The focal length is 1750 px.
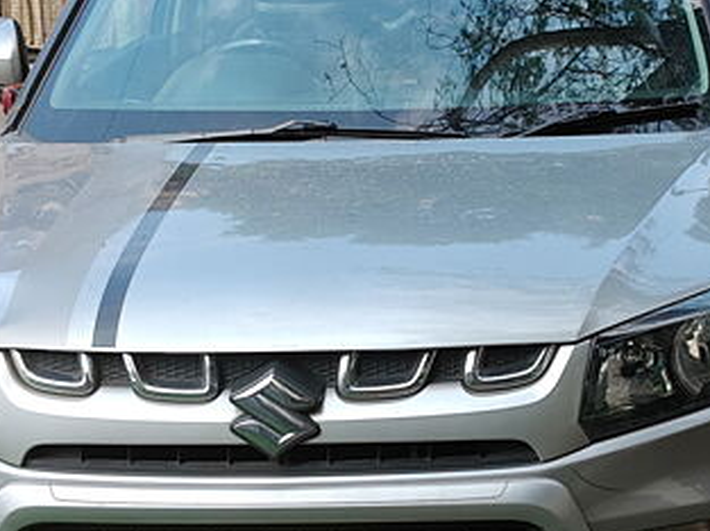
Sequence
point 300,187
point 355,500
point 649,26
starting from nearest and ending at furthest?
point 355,500, point 300,187, point 649,26

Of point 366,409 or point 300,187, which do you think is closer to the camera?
point 366,409

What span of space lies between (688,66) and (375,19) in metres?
0.74

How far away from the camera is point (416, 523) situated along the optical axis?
107 inches

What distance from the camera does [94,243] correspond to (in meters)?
3.17

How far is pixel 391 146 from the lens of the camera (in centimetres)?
362

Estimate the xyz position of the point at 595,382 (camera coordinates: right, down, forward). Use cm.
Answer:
(39, 19, 278)

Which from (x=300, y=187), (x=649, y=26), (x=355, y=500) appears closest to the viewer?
(x=355, y=500)

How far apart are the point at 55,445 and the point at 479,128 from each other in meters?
1.27

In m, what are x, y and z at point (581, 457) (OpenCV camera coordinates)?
(0.36, 0.30, 2.74)

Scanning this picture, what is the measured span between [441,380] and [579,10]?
1516mm

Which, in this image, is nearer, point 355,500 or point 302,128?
point 355,500

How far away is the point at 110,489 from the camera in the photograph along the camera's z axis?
9.21 ft

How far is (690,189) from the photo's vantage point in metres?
3.27

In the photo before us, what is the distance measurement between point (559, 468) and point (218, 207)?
90 centimetres

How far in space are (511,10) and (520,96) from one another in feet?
1.05

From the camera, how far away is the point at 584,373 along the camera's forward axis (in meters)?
2.77

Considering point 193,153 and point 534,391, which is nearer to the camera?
point 534,391

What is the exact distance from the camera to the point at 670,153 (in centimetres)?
348

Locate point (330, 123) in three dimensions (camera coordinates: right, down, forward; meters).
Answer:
(-0.05, -0.30, 3.78)

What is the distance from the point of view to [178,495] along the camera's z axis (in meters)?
2.79

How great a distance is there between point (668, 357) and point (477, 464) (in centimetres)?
37

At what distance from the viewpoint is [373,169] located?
11.3ft
